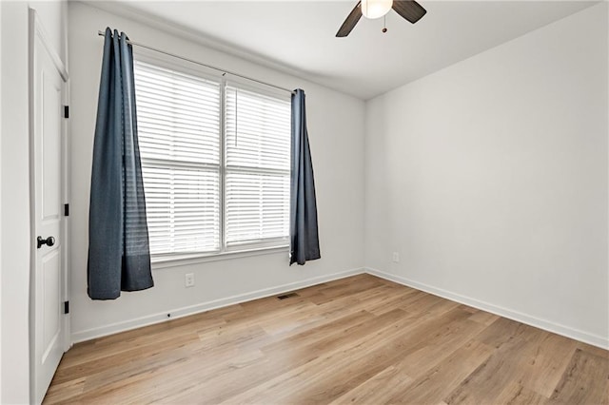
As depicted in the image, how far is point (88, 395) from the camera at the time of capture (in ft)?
5.08

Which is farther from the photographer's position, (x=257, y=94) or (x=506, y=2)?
(x=257, y=94)

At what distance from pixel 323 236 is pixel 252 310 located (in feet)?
4.55

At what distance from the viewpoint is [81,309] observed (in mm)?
2117

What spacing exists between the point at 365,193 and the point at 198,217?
252cm

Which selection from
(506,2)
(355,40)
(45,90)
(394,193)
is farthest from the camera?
(394,193)

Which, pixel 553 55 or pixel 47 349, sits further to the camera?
pixel 553 55

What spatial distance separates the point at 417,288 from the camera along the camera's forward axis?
11.1 ft

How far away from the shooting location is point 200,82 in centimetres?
263

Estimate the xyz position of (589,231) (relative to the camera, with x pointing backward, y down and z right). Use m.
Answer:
(-2.14, 0.23, 2.29)

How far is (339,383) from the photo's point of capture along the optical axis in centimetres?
166

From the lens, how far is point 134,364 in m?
1.84

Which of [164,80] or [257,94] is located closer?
[164,80]

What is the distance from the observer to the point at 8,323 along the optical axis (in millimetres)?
1105

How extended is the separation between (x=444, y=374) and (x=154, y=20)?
3.56 metres

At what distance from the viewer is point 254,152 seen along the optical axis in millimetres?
3000

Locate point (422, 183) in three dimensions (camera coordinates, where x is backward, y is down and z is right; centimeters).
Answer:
(-335, -25, 149)

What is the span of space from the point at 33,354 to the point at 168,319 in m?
1.18

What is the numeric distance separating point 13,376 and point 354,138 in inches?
153

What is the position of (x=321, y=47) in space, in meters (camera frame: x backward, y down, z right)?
(-2.71, -1.59, 0.17)

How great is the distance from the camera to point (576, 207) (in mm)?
2197

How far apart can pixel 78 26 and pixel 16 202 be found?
1.73m

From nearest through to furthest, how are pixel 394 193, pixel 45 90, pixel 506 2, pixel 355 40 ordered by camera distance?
pixel 45 90 → pixel 506 2 → pixel 355 40 → pixel 394 193
